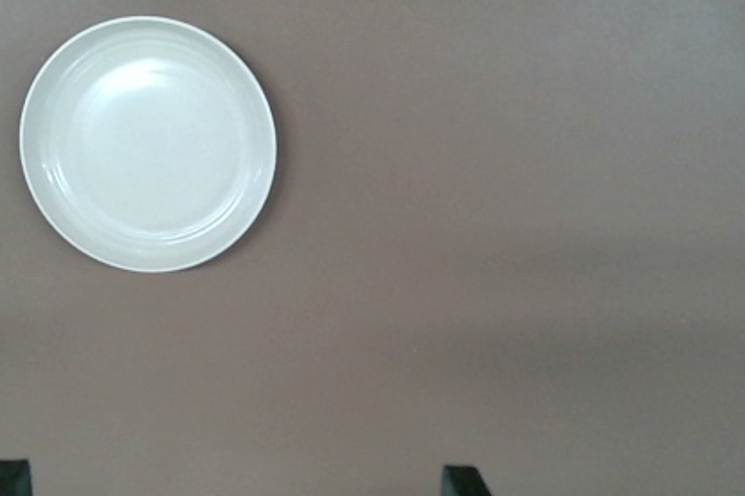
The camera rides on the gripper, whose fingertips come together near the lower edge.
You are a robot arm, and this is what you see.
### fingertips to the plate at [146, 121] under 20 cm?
No.

